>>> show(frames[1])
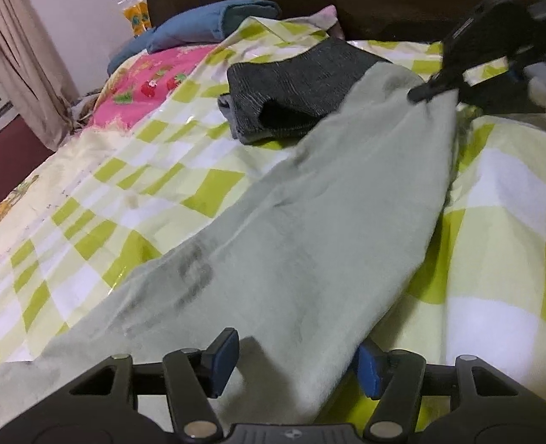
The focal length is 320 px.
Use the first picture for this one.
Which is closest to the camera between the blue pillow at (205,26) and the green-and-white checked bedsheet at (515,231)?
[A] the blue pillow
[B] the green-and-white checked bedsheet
B
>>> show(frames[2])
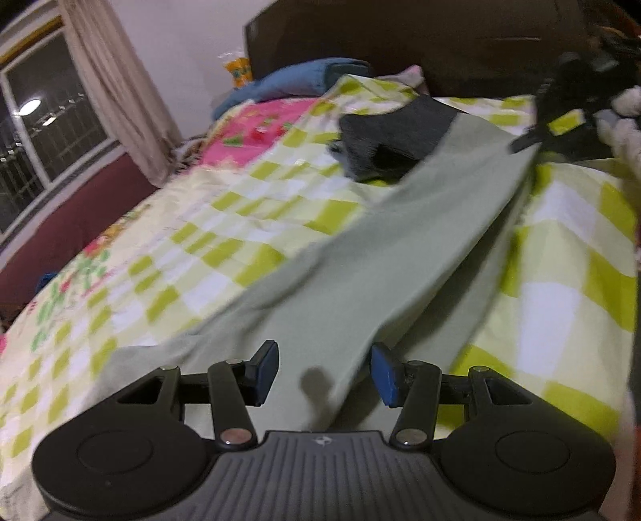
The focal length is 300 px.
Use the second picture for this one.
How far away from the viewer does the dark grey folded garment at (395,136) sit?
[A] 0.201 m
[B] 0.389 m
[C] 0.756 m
B
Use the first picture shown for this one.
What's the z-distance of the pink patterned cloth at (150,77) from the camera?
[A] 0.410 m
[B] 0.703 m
B
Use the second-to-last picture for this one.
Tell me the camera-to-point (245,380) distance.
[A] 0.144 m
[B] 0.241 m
A
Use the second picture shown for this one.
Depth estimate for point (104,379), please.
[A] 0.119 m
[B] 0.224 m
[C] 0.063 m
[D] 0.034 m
B
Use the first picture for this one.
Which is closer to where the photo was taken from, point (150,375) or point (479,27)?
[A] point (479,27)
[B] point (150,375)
B
